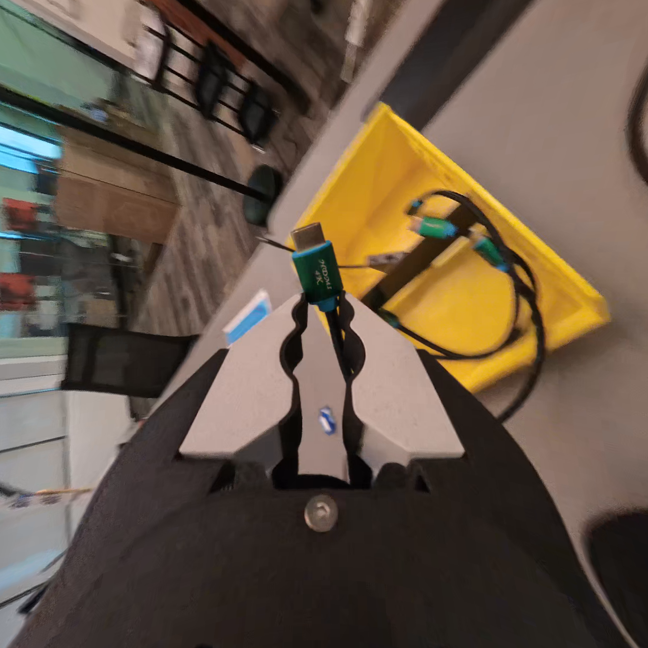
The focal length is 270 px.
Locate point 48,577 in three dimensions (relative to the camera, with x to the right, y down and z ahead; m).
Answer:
(-2.998, 2.763, 2.957)

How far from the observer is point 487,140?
31.5cm

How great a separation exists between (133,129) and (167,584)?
4.404 metres

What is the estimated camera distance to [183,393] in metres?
0.078

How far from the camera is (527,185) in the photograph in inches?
11.36

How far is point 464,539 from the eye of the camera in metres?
0.046

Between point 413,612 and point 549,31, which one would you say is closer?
point 413,612

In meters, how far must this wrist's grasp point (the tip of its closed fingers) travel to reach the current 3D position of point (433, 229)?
0.174

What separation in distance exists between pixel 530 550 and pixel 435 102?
0.466m

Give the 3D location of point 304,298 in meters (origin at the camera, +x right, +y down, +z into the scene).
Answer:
(-0.009, -0.012, 0.124)

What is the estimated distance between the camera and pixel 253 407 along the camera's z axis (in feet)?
0.241

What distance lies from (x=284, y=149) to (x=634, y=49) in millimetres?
1769

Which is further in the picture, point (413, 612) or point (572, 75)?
point (572, 75)

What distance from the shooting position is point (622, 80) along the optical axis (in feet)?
0.792

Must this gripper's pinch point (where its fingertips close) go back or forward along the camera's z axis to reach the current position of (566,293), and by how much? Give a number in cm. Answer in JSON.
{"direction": "forward", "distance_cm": 10.0}

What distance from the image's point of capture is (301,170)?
54.2cm

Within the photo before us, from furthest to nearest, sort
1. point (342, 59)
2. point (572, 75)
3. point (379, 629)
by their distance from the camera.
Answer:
point (342, 59)
point (572, 75)
point (379, 629)

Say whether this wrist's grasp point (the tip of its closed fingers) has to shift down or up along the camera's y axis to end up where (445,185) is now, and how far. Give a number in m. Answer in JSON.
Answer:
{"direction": "up", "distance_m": 0.157}

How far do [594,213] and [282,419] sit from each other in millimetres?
344

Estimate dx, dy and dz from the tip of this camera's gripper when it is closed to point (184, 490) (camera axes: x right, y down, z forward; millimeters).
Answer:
(-29, 50, -96)

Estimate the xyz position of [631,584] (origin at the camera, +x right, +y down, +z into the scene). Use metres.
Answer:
(0.254, 0.215, 0.224)

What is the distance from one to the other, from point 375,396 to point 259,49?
8.898 ft

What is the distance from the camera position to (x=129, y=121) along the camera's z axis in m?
3.137

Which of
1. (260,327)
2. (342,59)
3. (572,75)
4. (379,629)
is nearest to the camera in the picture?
(379,629)

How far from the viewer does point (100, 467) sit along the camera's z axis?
11.982 ft

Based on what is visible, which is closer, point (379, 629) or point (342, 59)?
point (379, 629)

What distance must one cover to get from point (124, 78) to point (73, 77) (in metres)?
1.217
